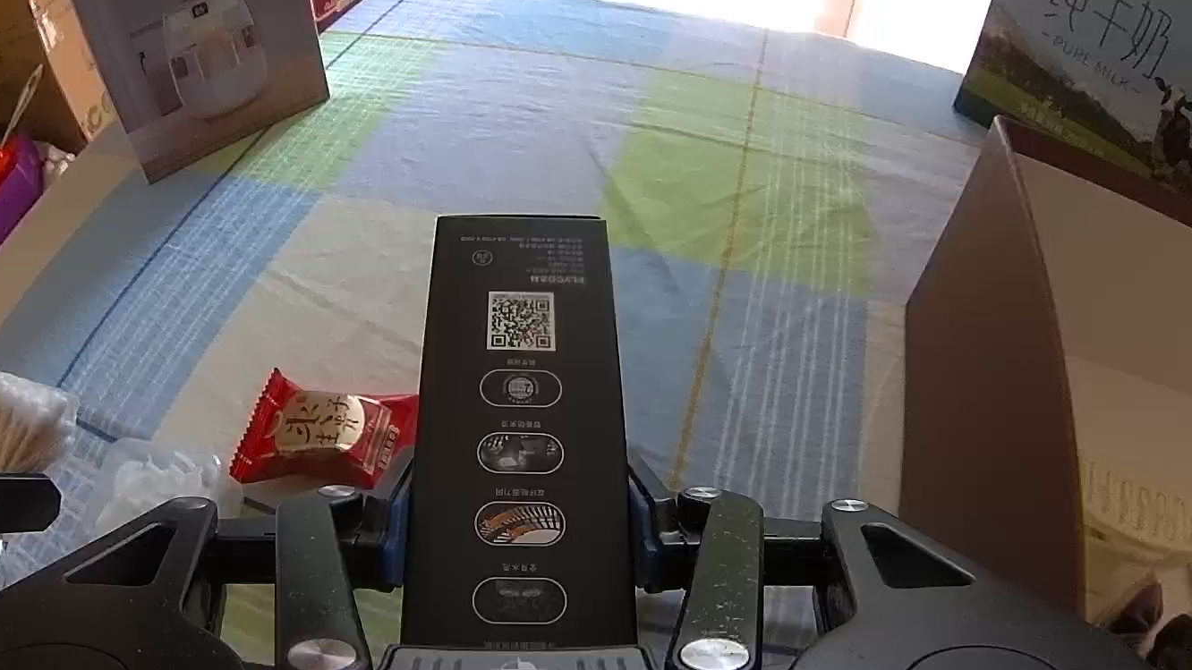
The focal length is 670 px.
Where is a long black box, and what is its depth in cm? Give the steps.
Pixel: (524, 399)
Endpoints: (419, 433), (624, 433)
Apparent size = 624 - 419 = 205 px
True size: about 3.9 cm
Distance = focal length * true size / apparent size = 670 * 3.9 / 205 = 12.7 cm
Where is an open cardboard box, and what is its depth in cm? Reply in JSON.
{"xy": [994, 363], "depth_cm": 18.0}
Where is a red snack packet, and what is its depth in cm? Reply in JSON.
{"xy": [323, 426], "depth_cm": 23.9}
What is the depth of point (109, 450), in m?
0.261
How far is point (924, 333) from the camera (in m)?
0.261
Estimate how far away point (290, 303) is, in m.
0.313
